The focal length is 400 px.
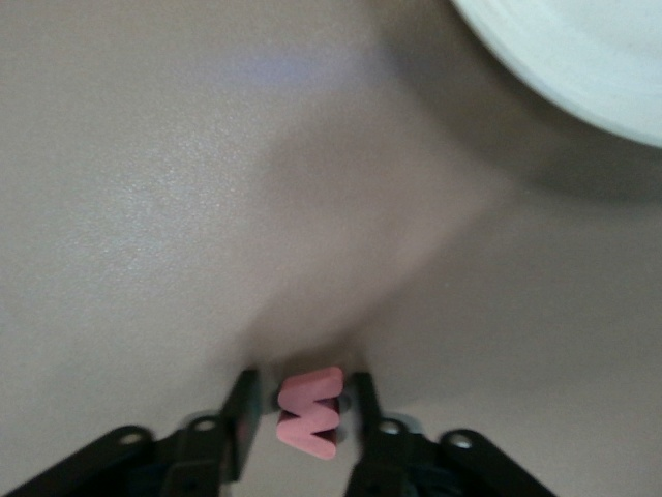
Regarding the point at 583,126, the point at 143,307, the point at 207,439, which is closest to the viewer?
the point at 207,439

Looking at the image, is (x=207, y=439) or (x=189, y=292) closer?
(x=207, y=439)

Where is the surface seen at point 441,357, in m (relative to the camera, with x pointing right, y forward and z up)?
(0.041, 0.153, -0.041)

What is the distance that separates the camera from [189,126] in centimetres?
13.8

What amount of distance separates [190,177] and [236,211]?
0.02m

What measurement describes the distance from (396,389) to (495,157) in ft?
0.31

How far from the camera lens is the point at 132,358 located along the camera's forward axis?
0.16 meters

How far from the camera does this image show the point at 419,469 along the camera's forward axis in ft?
0.34

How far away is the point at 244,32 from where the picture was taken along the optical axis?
131 mm

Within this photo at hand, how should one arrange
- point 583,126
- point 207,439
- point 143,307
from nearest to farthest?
point 207,439
point 583,126
point 143,307

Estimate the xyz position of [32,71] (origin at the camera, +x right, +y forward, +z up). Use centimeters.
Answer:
(-10.3, 13.6, 6.1)

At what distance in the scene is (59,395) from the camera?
0.534 feet

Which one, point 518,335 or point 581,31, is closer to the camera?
point 581,31

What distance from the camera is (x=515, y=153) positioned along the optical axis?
13.4 cm

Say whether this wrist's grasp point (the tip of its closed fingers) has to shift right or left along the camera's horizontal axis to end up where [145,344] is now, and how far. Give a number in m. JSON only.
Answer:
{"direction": "left", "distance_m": 0.063}

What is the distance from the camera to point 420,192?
13.9cm

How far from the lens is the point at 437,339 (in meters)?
0.15

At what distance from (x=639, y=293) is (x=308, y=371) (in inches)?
4.95

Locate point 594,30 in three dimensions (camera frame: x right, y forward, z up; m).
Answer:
(0.079, 0.120, 0.066)

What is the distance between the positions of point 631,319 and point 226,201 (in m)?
0.15

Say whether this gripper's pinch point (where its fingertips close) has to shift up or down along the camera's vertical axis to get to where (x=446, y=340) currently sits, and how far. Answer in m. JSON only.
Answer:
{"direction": "up", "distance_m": 0.026}

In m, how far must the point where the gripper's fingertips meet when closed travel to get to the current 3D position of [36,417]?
0.11

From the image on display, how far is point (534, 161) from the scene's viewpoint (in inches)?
5.30

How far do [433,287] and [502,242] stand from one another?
0.03 meters

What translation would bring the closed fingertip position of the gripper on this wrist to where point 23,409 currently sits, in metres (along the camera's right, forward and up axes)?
(-0.118, 0.001, -0.006)

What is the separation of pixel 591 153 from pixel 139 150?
15.5 centimetres
